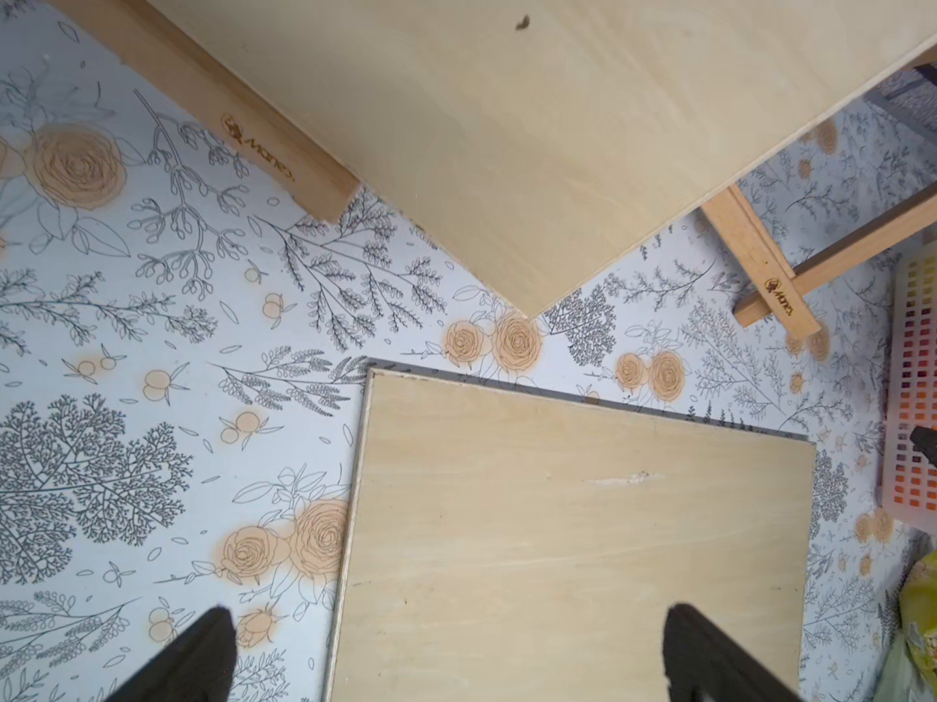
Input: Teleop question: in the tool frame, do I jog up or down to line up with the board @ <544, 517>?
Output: down
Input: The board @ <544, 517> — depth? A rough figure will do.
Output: 316 mm
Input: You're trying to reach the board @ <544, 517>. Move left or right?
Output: right
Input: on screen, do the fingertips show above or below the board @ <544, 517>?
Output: below
